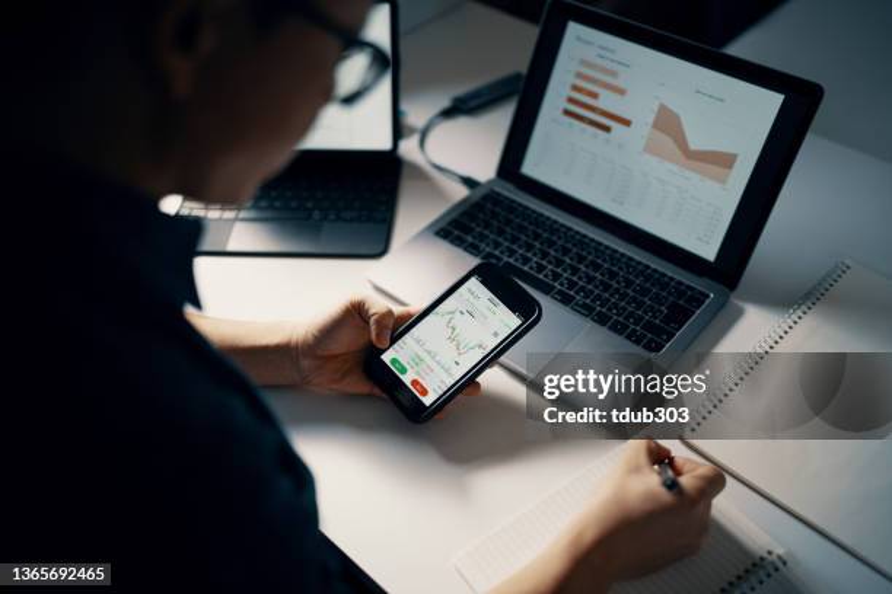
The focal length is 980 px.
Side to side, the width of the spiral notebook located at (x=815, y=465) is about 20.2 cm.
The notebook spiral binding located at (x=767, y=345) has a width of 1.5 cm.
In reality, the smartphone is 7.3 cm wide.
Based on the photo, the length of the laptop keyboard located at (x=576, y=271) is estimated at 23.8 cm.
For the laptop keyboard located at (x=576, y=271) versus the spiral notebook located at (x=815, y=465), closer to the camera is the spiral notebook.
